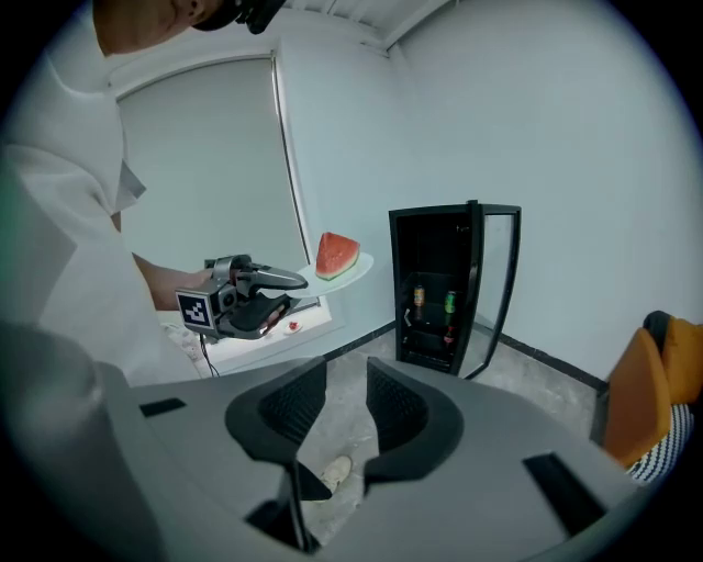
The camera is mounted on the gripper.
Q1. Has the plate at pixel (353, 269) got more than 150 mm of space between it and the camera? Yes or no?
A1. Yes.

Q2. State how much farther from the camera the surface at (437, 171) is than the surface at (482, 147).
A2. 349 mm.

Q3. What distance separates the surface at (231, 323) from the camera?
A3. 204 mm.

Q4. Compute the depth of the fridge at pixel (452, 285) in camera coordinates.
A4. 853 mm.

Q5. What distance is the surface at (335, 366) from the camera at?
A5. 1159 mm.

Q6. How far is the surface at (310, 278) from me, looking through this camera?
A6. 280 mm.

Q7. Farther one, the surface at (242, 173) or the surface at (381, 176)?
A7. The surface at (381, 176).

